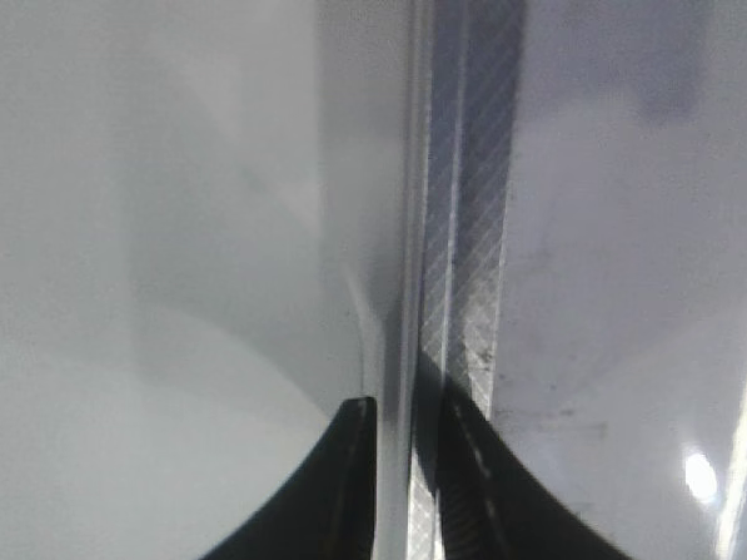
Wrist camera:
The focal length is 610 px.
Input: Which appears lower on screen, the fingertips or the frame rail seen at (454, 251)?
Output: the fingertips
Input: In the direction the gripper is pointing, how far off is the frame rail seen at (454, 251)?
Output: 0.008 m
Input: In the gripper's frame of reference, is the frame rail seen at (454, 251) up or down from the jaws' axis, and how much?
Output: up: 0.041 m
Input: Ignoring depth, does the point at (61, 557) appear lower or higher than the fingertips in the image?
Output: lower
